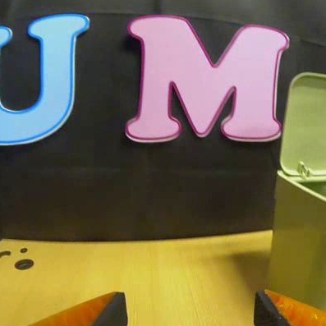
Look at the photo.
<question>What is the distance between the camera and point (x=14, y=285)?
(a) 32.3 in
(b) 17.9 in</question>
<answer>(b) 17.9 in</answer>
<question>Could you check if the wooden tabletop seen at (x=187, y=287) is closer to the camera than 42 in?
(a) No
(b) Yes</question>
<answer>(b) Yes</answer>
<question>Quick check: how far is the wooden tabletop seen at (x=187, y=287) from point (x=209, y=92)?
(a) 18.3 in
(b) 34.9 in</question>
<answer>(a) 18.3 in</answer>
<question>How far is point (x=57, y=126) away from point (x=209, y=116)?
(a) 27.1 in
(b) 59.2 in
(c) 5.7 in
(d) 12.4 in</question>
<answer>(d) 12.4 in</answer>
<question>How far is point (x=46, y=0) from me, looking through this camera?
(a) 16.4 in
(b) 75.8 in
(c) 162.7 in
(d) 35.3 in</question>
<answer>(a) 16.4 in</answer>
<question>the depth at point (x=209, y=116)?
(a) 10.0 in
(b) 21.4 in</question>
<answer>(b) 21.4 in</answer>
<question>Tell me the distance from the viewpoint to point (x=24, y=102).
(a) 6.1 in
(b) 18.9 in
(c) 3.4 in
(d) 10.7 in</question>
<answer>(b) 18.9 in</answer>
